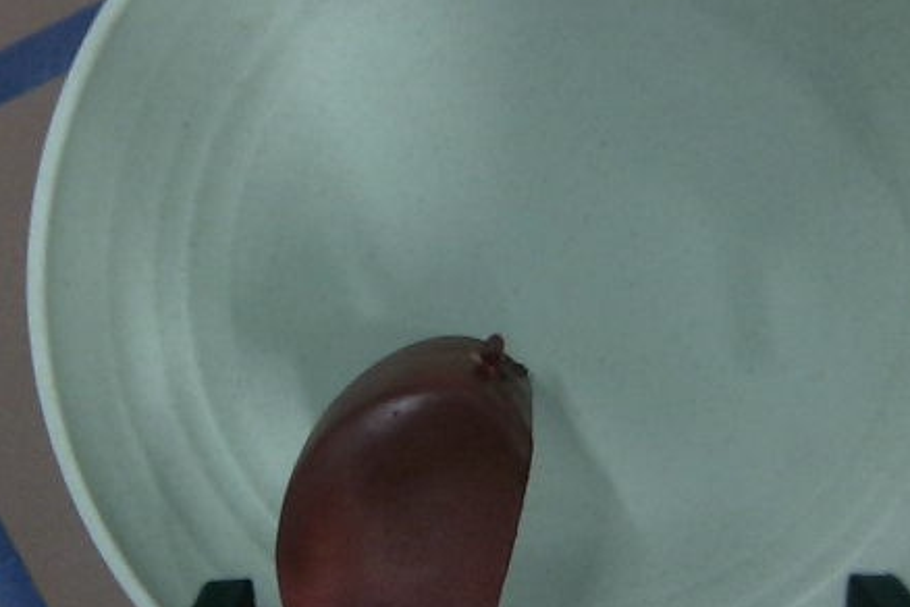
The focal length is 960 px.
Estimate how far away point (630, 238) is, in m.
0.194
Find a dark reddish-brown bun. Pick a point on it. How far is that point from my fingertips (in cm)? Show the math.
Where the fingertips would meet: pixel (543, 598), depth ≈ 16.0 cm
Dark reddish-brown bun: pixel (408, 522), depth ≈ 16.1 cm
Ahead = object depth − fingertip depth = 16.1 − 16.0 = 0.1 cm
Right of the fingertips ≈ -2.3 cm
Down from the fingertips ≈ -1.2 cm
Distance = √(ahead² + right² + down²) = √(0.1² + (-2.3)² + (-1.2)²) = 2.6 cm
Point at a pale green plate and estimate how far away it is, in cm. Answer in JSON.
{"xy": [632, 125], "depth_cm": 19.2}
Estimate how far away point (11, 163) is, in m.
0.197
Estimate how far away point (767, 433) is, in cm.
19.8
